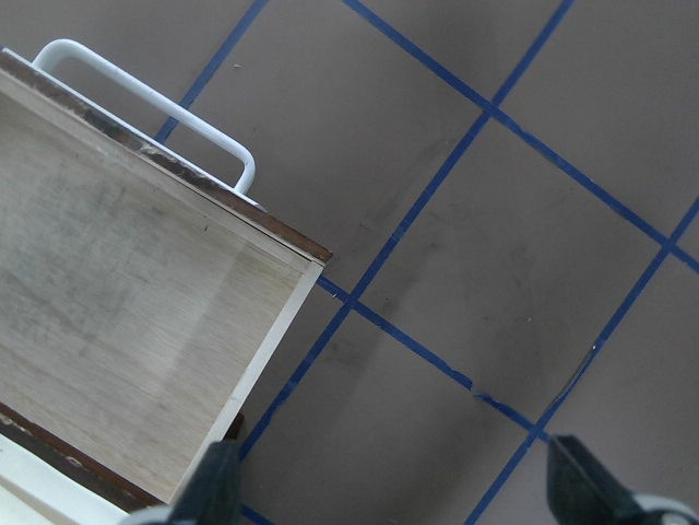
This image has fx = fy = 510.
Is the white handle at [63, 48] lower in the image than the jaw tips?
no

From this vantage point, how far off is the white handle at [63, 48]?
34.1 cm

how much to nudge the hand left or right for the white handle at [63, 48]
left by 20.8 cm

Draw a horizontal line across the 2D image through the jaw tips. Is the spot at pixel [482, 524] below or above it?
below

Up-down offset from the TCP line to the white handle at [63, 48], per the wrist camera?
up by 18.4 cm

